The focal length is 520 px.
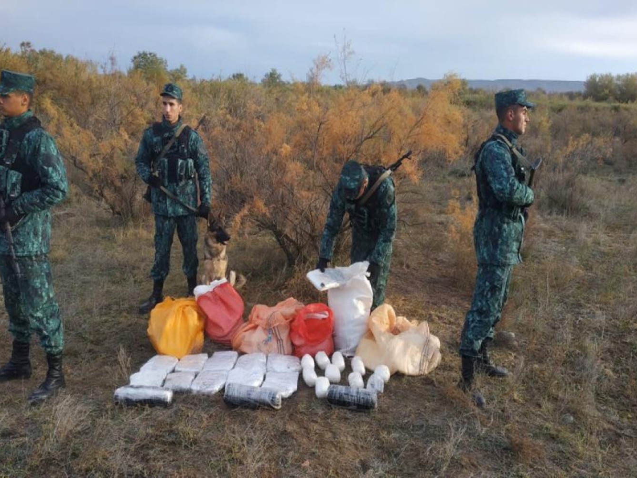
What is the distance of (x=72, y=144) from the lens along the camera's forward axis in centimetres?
803

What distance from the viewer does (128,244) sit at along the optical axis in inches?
269

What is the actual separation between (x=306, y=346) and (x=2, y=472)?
2042mm

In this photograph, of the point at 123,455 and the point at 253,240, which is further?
the point at 253,240

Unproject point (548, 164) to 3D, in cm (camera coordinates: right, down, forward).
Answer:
(450, -145, 1021)

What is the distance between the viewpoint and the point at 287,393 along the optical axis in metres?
3.43

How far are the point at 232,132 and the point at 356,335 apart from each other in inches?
131

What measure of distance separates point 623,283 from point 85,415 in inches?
207

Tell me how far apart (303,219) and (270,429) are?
110 inches

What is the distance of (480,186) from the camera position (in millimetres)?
3389

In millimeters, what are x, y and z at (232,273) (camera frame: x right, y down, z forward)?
(-790, 320, 4816)

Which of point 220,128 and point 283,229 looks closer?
point 283,229

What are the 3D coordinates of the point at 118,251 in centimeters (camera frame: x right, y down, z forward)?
(-250, 15, 651)

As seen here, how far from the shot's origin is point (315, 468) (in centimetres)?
278

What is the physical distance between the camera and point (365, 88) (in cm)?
651

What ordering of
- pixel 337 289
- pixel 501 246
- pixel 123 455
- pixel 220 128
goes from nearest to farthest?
pixel 123 455 < pixel 501 246 < pixel 337 289 < pixel 220 128

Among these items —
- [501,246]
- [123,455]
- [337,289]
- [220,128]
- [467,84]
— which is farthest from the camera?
[467,84]

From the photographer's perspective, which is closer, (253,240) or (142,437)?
(142,437)

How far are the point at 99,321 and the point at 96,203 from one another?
15.0ft

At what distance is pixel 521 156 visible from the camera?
3288mm

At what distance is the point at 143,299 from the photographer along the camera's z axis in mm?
5050

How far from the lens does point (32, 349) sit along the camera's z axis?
4.05 m

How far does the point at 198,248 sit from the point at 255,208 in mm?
1753
